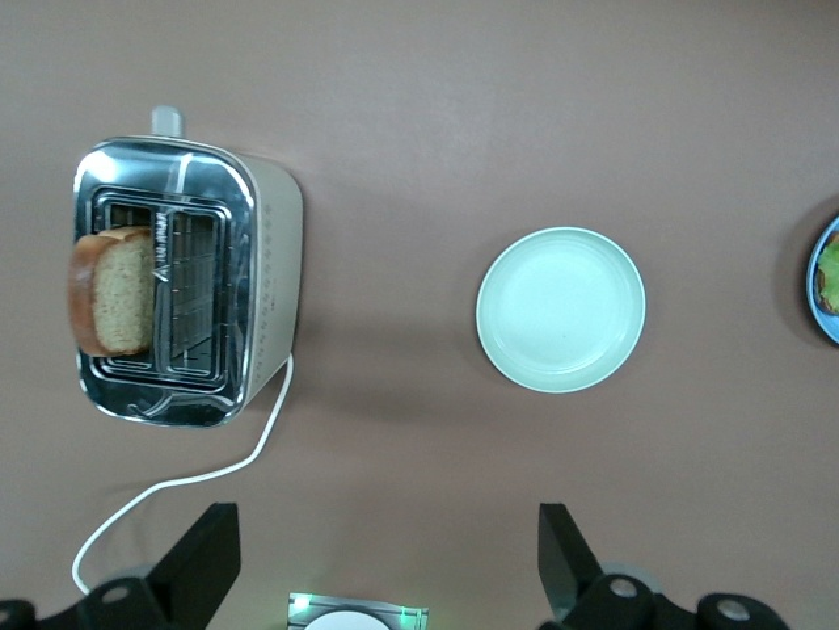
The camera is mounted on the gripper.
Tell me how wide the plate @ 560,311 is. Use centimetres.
20.0
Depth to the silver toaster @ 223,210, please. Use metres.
0.417
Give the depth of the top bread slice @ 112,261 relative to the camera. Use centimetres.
40.1
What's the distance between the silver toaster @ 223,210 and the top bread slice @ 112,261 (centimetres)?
9.5
